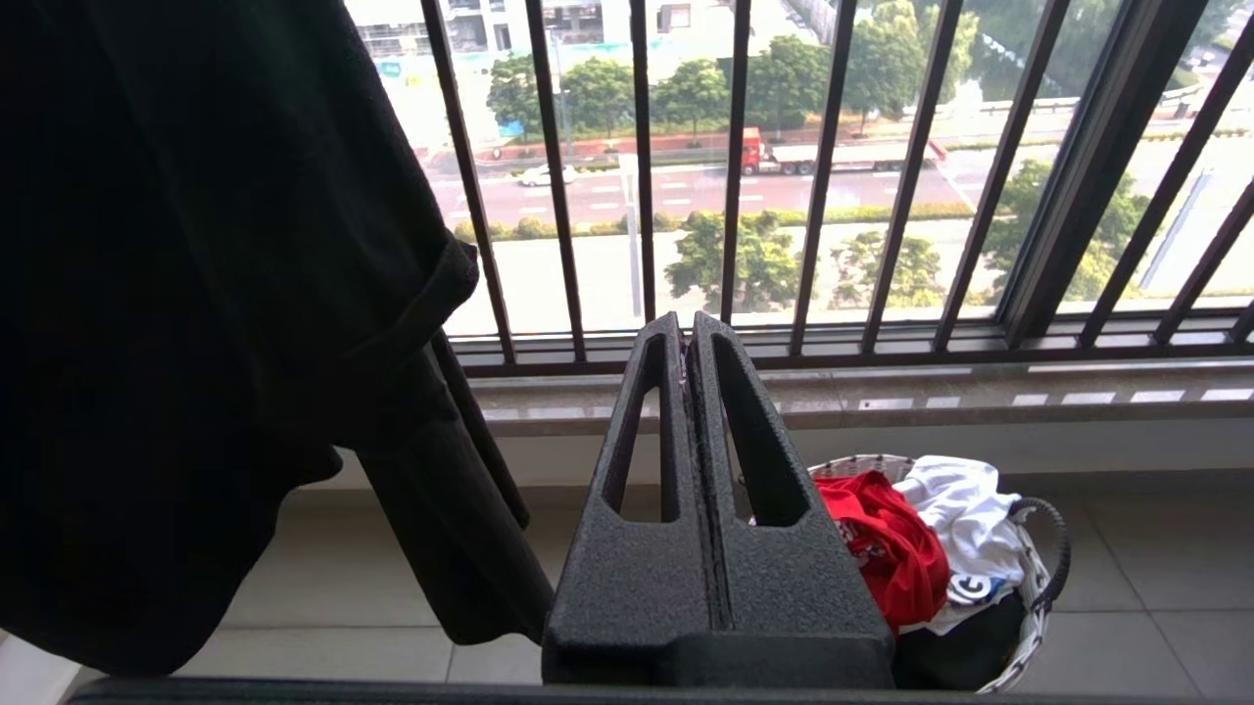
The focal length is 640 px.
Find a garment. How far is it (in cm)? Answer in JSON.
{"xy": [882, 547], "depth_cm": 71.8}
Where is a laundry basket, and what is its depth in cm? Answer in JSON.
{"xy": [1034, 628], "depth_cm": 73.4}
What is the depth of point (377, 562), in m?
1.212
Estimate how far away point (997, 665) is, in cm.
72.4
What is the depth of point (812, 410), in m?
1.076
